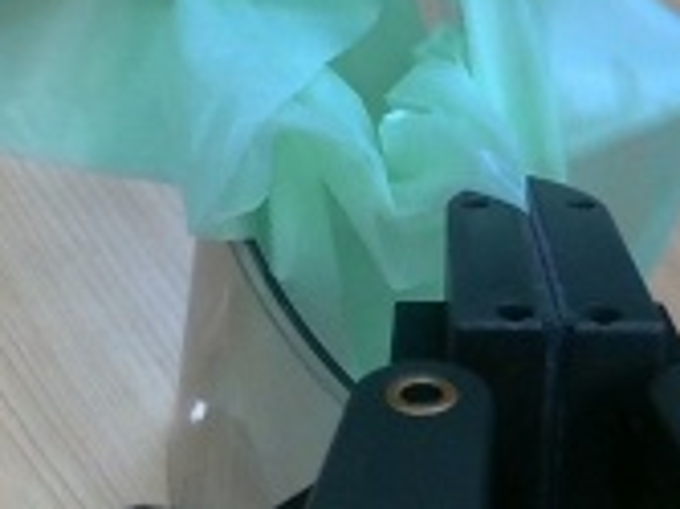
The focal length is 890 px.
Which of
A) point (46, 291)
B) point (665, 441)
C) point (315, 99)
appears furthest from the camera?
point (46, 291)

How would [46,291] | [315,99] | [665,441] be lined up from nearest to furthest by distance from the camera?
[665,441]
[315,99]
[46,291]

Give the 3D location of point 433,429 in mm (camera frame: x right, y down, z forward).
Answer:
(7, 13, 68)

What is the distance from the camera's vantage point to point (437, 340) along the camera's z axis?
0.292 feet

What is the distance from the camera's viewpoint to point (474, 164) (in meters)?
0.117

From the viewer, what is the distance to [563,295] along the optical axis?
0.273 feet

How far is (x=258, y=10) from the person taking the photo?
129 millimetres

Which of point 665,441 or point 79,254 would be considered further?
point 79,254

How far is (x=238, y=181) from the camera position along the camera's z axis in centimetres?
12.6

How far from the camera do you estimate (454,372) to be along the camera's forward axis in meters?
0.075

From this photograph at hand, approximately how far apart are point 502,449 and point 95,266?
0.252 metres

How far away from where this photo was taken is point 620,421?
79 mm

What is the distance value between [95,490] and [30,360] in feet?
0.156

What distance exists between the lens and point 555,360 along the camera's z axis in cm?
7.9

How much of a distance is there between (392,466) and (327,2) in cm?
8.4

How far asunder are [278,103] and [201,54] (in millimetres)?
14

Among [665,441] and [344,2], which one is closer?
[665,441]

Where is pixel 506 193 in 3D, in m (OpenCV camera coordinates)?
(0.022, -0.008, 0.113)

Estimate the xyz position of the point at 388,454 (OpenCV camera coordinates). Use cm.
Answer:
(0.4, 1.5, 6.6)

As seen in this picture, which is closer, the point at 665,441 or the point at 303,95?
the point at 665,441

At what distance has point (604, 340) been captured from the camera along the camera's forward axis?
7.8cm

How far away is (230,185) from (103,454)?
6.89 inches
